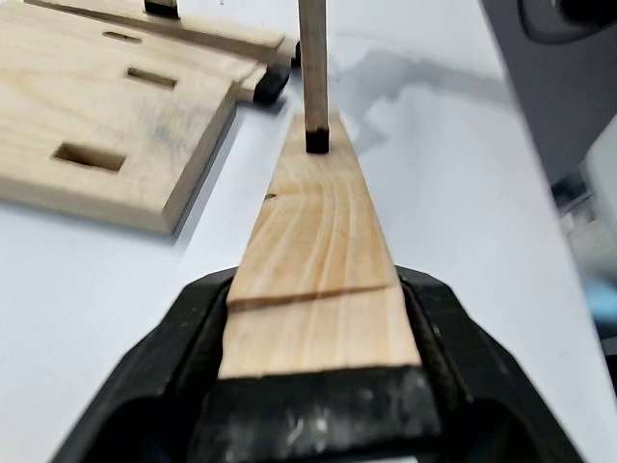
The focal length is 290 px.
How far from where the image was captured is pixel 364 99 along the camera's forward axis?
276mm

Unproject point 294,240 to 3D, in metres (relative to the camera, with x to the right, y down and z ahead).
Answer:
(-0.006, -0.003, 0.081)

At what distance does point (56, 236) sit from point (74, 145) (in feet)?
0.172

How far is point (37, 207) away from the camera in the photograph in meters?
0.165

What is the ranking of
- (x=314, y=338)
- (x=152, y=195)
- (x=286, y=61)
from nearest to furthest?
(x=314, y=338) < (x=152, y=195) < (x=286, y=61)

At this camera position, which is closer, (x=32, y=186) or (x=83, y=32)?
(x=32, y=186)

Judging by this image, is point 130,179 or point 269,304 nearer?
point 269,304

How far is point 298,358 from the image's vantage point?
0.192 ft

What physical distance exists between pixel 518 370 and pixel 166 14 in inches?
13.26

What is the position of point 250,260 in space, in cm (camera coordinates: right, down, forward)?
(-1.7, 0.2, 7.6)

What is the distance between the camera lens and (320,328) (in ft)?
0.206

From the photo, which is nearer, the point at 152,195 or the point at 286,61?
the point at 152,195

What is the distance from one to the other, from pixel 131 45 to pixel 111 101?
74 millimetres

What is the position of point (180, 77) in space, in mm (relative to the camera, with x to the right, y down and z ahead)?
(-96, -125, 210)

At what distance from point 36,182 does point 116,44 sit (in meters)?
0.140

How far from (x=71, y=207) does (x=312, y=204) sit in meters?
0.150

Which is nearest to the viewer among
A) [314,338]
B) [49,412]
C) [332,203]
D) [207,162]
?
[314,338]

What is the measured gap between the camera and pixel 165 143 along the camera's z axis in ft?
0.583

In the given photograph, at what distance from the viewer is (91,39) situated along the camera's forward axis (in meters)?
0.216

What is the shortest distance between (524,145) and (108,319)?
368mm

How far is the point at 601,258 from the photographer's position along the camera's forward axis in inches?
8.57

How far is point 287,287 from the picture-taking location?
70 mm

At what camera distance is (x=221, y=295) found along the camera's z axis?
0.068 meters
